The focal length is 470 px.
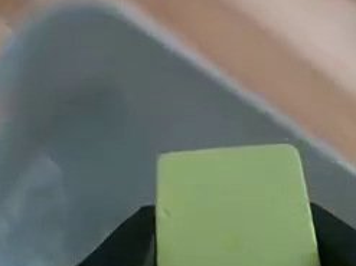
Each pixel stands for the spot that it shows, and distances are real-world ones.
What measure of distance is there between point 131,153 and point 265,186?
0.130m

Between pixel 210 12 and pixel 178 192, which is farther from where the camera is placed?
pixel 210 12

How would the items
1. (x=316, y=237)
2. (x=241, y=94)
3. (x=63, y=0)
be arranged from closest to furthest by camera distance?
(x=316, y=237)
(x=241, y=94)
(x=63, y=0)

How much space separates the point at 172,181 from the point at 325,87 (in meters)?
0.163

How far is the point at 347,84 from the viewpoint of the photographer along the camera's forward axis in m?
0.238

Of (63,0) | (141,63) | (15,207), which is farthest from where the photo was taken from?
(63,0)

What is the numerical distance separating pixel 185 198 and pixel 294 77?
0.517 feet

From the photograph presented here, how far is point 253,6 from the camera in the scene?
23.7 cm

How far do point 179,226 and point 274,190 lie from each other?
0.020 m

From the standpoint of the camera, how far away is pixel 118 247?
82 mm

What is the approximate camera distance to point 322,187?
0.176m

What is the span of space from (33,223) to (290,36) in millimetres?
154

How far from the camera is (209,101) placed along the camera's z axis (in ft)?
0.549

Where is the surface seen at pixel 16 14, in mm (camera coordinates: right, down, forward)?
(-78, -57, 228)

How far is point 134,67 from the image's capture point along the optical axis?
19.4 centimetres

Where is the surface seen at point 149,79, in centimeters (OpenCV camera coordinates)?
(-1.2, -2.2, 19.7)

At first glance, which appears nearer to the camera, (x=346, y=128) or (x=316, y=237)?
(x=316, y=237)

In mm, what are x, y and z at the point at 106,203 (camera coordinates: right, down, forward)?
(-33, 33, 215)

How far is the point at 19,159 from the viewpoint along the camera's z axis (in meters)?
0.213

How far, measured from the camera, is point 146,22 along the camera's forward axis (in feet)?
0.753

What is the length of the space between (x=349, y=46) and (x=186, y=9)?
0.086 m

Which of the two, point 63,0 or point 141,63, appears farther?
point 63,0

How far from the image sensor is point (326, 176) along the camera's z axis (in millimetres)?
162
